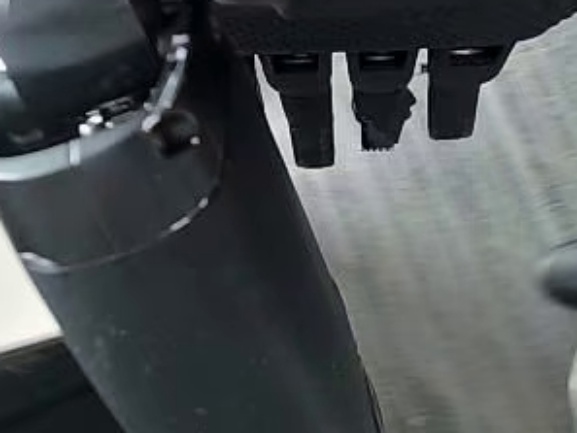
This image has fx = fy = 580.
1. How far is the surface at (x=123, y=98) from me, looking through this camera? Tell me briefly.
6.2 centimeters from the camera.
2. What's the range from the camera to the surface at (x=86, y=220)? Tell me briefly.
About 6.4 centimeters.
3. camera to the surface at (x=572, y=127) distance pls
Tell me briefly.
58.3 centimeters, roughly.
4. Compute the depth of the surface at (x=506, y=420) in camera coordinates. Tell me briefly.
Maybe 62.0 centimeters.
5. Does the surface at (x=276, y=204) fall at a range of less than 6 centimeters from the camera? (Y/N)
N
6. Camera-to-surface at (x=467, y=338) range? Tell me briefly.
Roughly 63.2 centimeters from the viewpoint.
